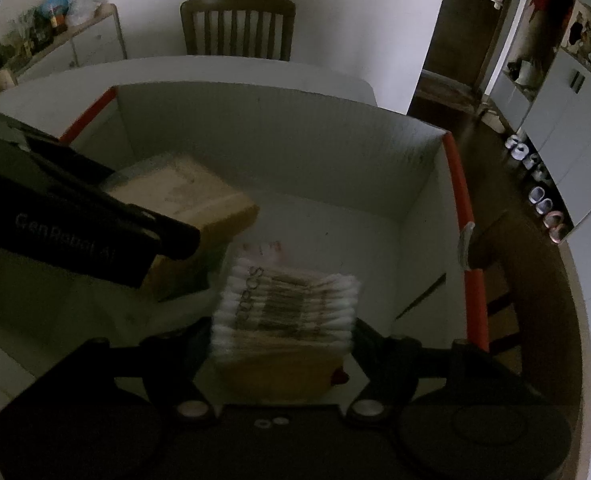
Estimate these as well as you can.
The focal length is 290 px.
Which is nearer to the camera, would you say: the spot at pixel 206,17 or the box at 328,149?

box at 328,149

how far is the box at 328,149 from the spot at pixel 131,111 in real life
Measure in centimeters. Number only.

17.7

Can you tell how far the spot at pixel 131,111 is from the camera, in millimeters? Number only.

220

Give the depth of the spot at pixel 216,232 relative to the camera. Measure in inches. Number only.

7.1

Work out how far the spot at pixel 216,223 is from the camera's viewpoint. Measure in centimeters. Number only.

17.6

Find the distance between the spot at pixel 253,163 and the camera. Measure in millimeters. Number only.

255

